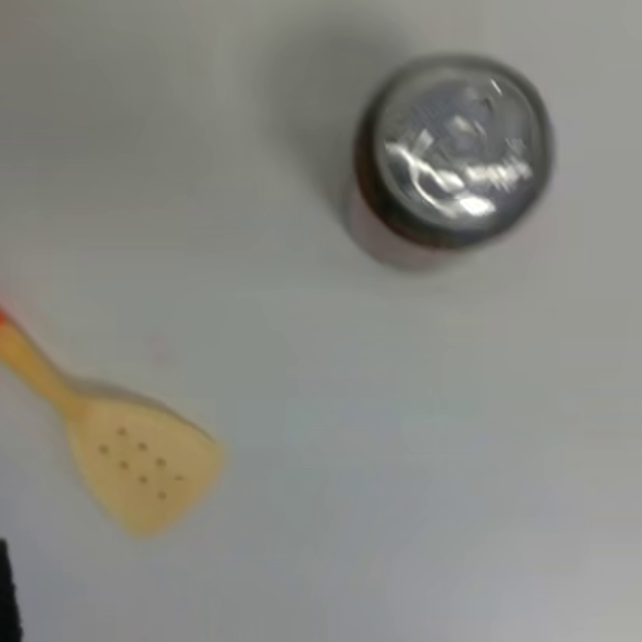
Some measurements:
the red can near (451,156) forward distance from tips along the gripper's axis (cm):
18.8
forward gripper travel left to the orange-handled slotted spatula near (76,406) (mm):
250
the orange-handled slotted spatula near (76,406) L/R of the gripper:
left
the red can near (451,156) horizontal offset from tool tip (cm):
right: 2.2
